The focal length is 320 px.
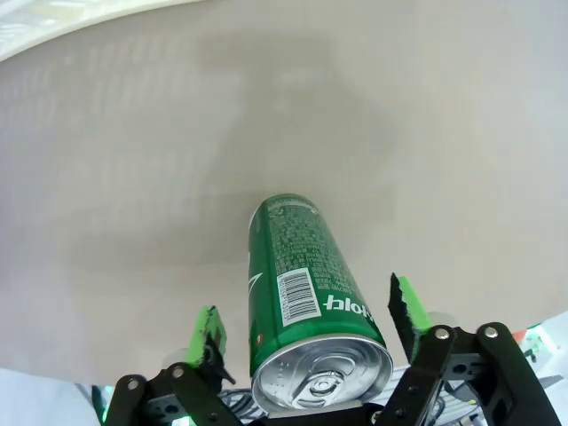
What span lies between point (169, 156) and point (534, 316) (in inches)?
17.44

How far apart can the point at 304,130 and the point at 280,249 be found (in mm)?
88

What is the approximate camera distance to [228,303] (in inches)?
9.89

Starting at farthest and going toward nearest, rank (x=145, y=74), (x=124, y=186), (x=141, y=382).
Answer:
1. (x=124, y=186)
2. (x=145, y=74)
3. (x=141, y=382)

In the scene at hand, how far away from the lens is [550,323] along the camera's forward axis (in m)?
0.484

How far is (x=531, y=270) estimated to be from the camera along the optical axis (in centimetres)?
27.9

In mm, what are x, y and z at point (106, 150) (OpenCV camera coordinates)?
(-125, -52, 188)

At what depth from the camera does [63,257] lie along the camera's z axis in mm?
218

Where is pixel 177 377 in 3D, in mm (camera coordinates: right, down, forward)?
(-36, 48, 90)

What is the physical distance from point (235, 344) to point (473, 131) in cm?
26.6

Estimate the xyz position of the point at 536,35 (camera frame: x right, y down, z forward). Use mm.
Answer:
(205, -160, 174)

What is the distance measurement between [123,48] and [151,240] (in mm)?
136

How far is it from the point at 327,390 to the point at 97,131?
204 mm

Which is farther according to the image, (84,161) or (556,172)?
(556,172)

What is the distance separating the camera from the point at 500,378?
74 mm

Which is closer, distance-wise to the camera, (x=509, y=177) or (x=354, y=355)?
(x=354, y=355)

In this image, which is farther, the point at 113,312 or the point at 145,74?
the point at 113,312

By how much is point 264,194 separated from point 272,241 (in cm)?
6.2

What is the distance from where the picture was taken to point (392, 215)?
0.231 meters

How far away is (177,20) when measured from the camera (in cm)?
15.8

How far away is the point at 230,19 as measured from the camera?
16.3 centimetres

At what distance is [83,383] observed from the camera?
0.939 feet

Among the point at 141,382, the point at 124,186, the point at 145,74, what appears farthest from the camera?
the point at 124,186
